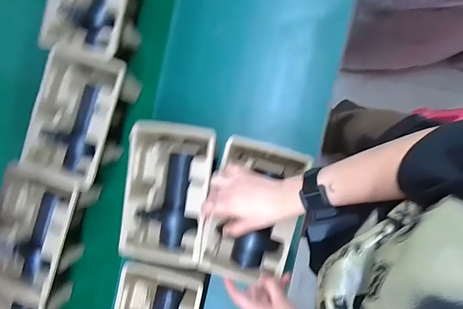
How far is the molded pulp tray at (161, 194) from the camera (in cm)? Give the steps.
Edges: (175, 122), (154, 263)
True span ≈ 25.6 cm
Span in the image = √((175 - 154)² + (263 - 122)²) = 143 px
Focal length ≈ 300 px
Distance = focal length × true span / span in the image = 300 × 25.6 / 143 = 53.7 cm
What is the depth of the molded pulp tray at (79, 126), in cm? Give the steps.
Edges: (97, 54), (59, 177)
True span ≈ 24.4 cm
Span in the image = √((97 - 59)² + (177 - 54)²) = 129 px
Distance = focal length × true span / span in the image = 300 × 24.4 / 129 = 56.7 cm
